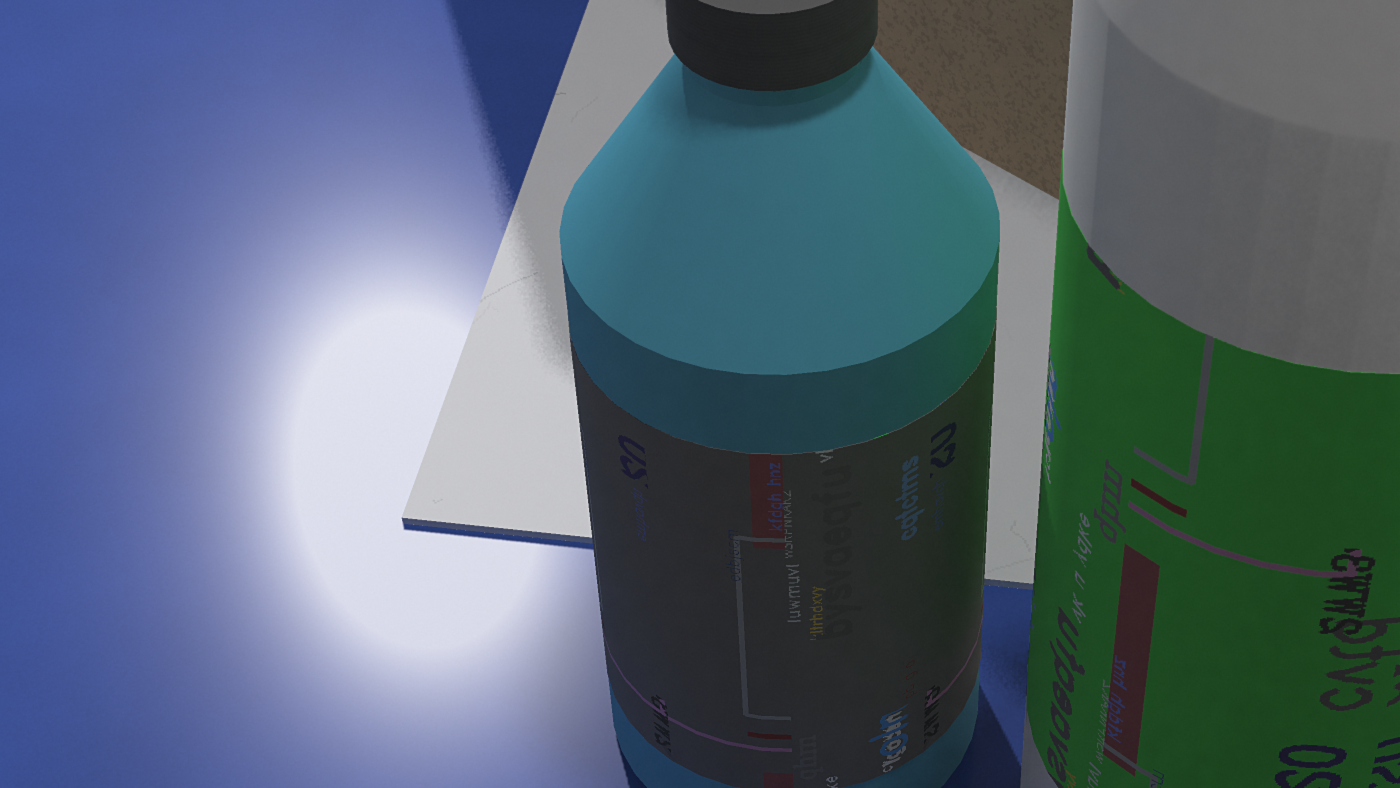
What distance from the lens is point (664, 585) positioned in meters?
0.40

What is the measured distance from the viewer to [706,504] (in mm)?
385

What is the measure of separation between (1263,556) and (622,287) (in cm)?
10.0

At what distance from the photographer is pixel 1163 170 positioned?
11.95 inches

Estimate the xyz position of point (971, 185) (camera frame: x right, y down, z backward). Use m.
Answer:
(0.041, -0.031, -0.380)

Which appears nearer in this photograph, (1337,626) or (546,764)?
(1337,626)

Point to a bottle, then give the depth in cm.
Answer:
(785, 407), 36.7 cm

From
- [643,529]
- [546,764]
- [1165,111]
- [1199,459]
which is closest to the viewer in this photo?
[1165,111]

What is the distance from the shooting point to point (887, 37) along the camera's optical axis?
57.7 centimetres

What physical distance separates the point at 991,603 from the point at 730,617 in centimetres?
9.5

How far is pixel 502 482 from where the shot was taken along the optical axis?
1.667 feet

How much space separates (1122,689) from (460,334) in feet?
0.70

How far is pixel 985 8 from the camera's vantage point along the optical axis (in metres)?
0.55

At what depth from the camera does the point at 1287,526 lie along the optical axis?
32.8cm

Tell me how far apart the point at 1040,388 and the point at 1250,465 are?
197mm

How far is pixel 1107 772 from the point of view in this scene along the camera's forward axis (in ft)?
1.26

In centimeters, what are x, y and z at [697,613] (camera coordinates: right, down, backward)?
(0.0, 3.5, -40.4)

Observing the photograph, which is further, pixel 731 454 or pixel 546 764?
pixel 546 764
